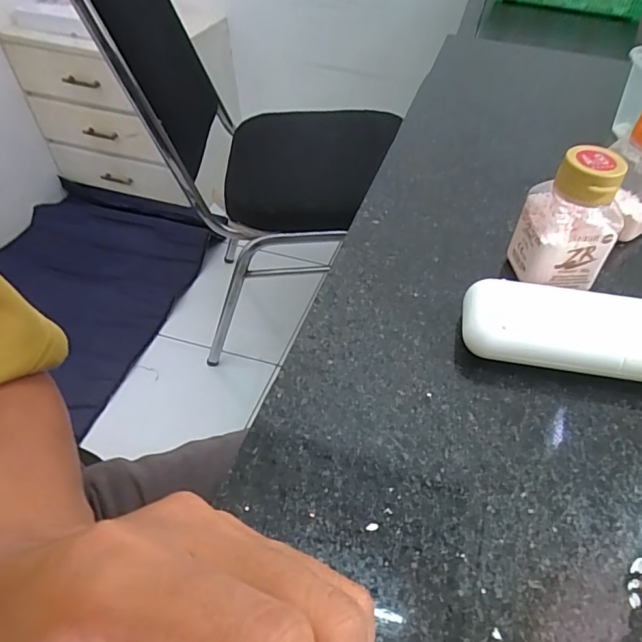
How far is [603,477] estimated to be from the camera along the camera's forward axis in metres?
0.185

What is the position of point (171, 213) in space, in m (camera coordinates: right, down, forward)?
(-0.451, -0.326, 1.538)

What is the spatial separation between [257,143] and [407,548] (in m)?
1.293

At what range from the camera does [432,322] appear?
24.8cm

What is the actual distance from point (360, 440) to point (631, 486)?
4.51 inches

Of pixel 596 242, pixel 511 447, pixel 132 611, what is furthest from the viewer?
pixel 596 242

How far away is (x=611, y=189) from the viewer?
0.216 metres

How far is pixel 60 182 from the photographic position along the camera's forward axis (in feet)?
5.417

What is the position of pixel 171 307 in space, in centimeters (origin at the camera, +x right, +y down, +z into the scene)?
(-39.9, -3.3, 134.2)

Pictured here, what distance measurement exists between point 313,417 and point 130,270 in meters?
1.336

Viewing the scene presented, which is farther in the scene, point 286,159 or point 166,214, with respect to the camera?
point 166,214

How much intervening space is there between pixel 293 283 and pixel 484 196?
106.8 centimetres

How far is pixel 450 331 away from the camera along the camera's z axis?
24.3 centimetres

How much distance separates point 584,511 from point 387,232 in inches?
7.52

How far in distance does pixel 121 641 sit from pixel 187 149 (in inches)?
46.54

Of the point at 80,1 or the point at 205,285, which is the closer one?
the point at 80,1

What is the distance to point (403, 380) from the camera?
22.3 cm

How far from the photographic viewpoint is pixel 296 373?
0.227 metres

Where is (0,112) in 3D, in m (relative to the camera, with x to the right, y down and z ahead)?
(-0.867, -0.564, 1.438)

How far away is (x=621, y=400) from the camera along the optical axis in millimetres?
211

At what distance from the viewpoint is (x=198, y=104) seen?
3.569ft

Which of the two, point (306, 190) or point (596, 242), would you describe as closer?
point (596, 242)

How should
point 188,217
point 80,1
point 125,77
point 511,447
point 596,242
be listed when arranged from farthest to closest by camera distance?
point 188,217, point 125,77, point 80,1, point 596,242, point 511,447
